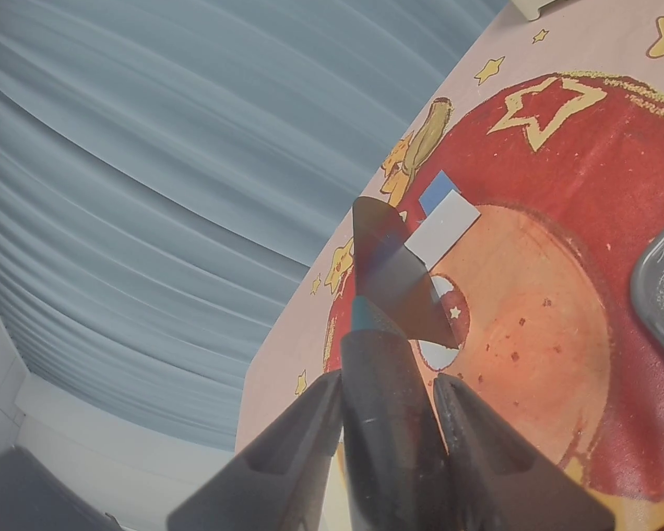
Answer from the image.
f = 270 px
Looking through the camera, point (245,328) is about 1.42 m away.
When point (219,451) and point (320,77) are compared by camera distance, the farther is point (219,451).
Going straight from point (245,328) to point (176,282) covers 0.41 m.
